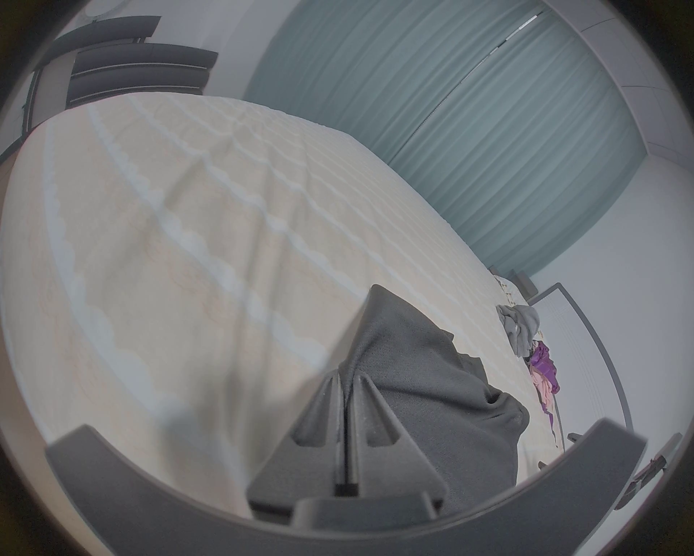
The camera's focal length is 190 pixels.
lens-to-spot at pixel (244, 397) distance: 0.076 m
farther from camera (the spot at pixel (421, 321) vs the spot at pixel (215, 252)): the spot at pixel (421, 321)
the spot at pixel (206, 361) depth value: 0.075 m
